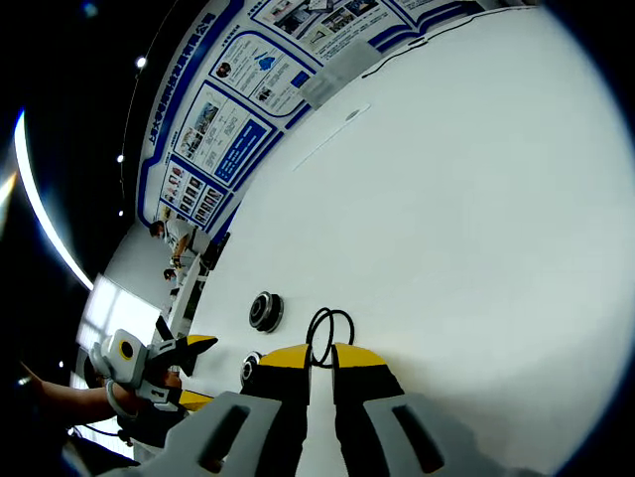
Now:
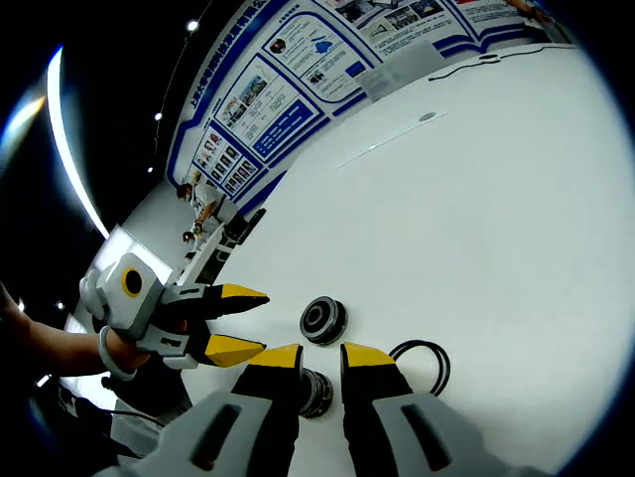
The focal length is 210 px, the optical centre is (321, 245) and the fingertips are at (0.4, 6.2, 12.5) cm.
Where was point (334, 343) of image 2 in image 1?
[277, 329]
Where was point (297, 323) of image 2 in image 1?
[247, 318]
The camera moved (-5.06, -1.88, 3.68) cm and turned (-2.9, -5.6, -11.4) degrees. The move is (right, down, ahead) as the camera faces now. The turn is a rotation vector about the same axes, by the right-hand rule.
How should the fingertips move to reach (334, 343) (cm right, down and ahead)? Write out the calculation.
In image 1: (277, 329)
Lens distortion: too large to triangulate
Estimated depth ≈ 16.6 cm
Right of the camera ≈ 1.1 cm
Down from the camera ≈ 8.3 cm
Offset = (right, down, depth) - fingertips = (1.1, 8.3, 16.6) - (0.4, 6.2, 12.5) = (0.7, 2.1, 4.1) cm
Between the fingers? no
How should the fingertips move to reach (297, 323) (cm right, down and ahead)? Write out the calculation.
In image 1: (247, 318)
Lens distortion: too large to triangulate
Estimated depth ≈ 21.7 cm
Right of the camera ≈ -2.6 cm
Down from the camera ≈ 8.5 cm
Offset = (right, down, depth) - fingertips = (-2.6, 8.5, 21.7) - (0.4, 6.2, 12.5) = (-3.0, 2.3, 9.2) cm
Between the fingers? no
